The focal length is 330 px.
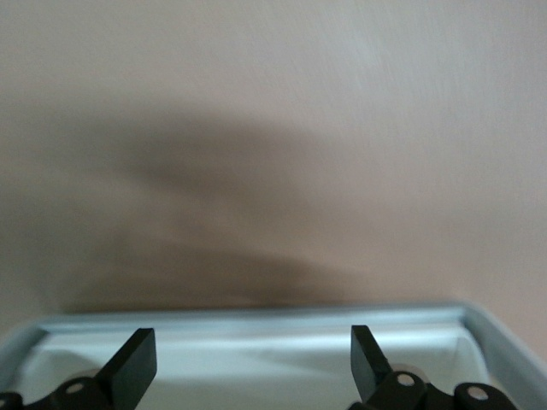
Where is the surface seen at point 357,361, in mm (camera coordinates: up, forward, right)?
(-63, 136, 34)

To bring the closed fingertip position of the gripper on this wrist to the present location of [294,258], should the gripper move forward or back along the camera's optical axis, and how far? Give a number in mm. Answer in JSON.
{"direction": "forward", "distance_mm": 37}

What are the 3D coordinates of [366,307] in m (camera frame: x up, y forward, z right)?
(-0.062, 0.208, 0.057)

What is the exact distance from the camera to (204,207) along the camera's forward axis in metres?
0.19

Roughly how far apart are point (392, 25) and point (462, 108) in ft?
0.18

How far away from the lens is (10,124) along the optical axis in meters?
0.17

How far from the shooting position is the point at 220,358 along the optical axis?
0.19 meters

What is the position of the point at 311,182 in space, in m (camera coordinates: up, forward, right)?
(0.015, 0.184, 0.020)

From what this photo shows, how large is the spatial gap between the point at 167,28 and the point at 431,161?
15.2 centimetres

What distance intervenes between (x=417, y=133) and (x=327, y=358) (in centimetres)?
13.6

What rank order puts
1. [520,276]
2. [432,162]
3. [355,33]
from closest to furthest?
[355,33]
[432,162]
[520,276]

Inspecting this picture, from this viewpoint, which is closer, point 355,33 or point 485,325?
point 355,33

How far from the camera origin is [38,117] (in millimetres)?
174

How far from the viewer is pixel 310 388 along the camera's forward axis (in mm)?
197

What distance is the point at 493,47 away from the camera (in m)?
0.16

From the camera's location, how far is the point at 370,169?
18.2 cm

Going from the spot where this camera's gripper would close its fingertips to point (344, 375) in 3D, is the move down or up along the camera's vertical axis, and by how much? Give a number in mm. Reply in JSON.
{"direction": "down", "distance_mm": 35}

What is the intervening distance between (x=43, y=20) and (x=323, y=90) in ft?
0.46

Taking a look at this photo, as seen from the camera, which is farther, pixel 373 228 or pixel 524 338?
pixel 524 338

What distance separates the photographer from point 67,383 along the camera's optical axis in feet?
0.34

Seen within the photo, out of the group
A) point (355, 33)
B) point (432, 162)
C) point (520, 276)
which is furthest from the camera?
point (520, 276)

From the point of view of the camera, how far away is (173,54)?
6.40 inches

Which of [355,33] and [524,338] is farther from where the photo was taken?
[524,338]

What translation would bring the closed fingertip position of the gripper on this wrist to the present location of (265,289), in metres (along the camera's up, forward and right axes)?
(0.012, 0.044, 0.004)

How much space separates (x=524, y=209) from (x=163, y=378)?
232 millimetres

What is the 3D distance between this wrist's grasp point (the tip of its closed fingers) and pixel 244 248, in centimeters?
5.2
